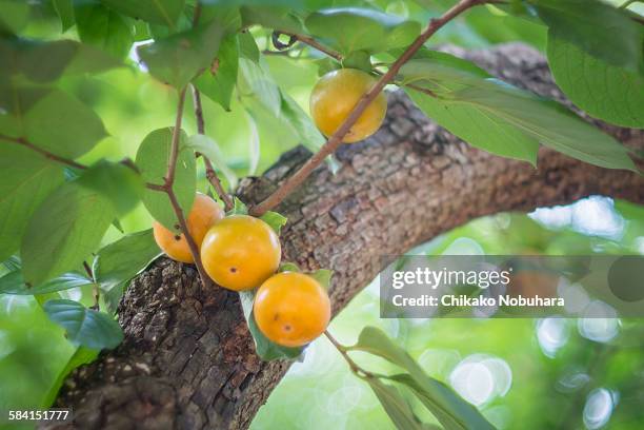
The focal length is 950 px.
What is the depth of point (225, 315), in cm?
80.6
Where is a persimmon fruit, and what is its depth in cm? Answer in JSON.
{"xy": [292, 309], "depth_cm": 67.7}
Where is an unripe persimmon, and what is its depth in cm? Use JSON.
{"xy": [240, 252], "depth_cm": 69.6}
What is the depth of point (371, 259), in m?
1.01
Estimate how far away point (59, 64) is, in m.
0.60
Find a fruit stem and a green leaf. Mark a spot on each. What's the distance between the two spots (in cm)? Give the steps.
Fruit stem: pixel (206, 159), depth ≈ 87.0 cm
Green leaf: pixel (504, 116), depth ≈ 73.9 cm
Offset in the image plane ≈ 24.8 cm
Depth offset = 87.0 - 73.9 = 13.1 cm
Total distance = √(offset in the image plane² + depth offset²) = √(24.8² + 13.1²) = 28.0 cm
